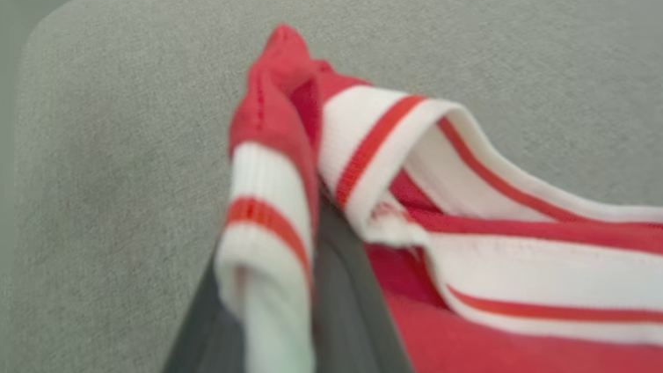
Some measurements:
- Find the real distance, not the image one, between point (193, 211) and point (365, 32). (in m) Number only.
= 0.155
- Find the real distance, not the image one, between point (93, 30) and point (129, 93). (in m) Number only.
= 0.082
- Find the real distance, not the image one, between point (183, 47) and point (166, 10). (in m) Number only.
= 0.053
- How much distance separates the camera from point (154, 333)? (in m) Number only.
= 0.159
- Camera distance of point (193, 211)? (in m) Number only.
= 0.187
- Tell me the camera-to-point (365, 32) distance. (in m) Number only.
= 0.263
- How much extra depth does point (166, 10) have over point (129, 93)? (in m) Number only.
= 0.052
